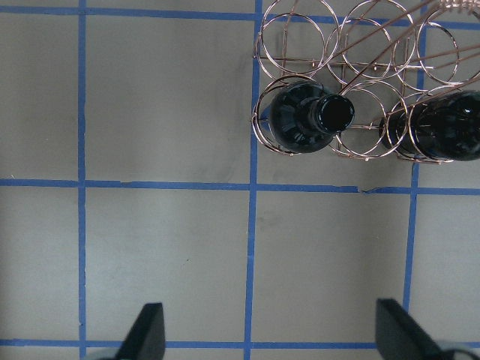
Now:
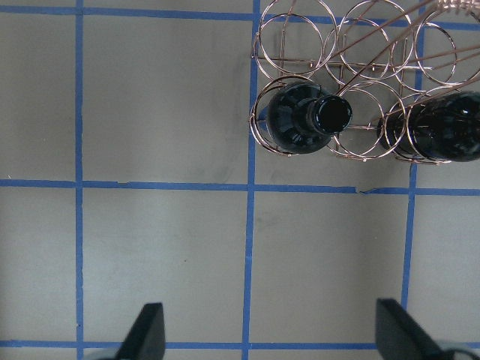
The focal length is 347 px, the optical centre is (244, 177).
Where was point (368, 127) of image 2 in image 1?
[370, 126]
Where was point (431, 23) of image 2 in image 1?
[433, 23]
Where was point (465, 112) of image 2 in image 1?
[467, 111]
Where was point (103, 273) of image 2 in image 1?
[106, 272]
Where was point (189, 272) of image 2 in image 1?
[191, 271]
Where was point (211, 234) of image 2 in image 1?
[213, 233]
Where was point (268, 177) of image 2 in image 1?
[270, 176]
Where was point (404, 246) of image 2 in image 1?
[406, 245]
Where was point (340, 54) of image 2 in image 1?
[342, 53]
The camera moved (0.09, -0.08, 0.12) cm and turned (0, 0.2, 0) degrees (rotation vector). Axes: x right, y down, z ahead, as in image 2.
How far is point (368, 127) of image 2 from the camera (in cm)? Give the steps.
Match in image 1: (370, 126)
Lens distortion: small
Without the rotation = (370, 126) rotated by (0, -0.2, 0) degrees = (369, 126)
Parallax in x = 369 − 368 = 1 px, too small to triangulate
Estimated depth ≈ 49.8 cm
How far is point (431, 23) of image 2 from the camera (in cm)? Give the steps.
Match in image 1: (433, 23)
Lens distortion: small
Without the rotation = (433, 23) rotated by (0, -0.2, 0) degrees = (431, 23)
Parallax in x = 431 − 431 = 0 px, too small to triangulate
Estimated depth ≈ 47.6 cm
